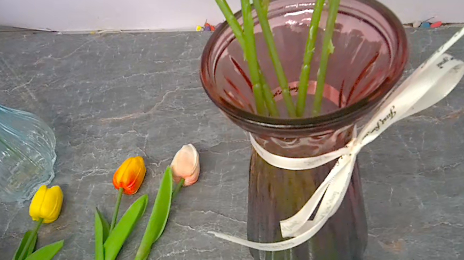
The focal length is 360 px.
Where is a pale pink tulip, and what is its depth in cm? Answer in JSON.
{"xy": [188, 159], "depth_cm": 40.8}
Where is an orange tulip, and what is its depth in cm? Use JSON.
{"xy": [127, 179], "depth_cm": 41.6}
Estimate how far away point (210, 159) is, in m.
0.44
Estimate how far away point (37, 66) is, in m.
0.64
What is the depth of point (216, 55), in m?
0.19
